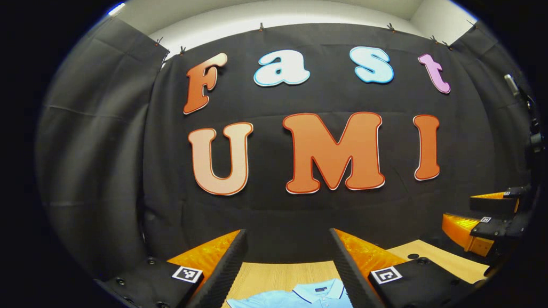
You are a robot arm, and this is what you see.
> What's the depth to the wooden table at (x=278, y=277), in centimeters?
~47.6 centimeters.
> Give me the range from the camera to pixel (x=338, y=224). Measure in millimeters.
~568 millimeters.
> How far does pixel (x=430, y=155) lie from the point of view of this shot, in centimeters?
~42.5 centimeters.
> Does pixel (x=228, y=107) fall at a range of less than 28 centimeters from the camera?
No.
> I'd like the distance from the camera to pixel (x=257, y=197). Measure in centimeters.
~61.6 centimeters.
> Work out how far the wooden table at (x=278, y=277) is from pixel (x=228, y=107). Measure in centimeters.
~78.3 centimeters.
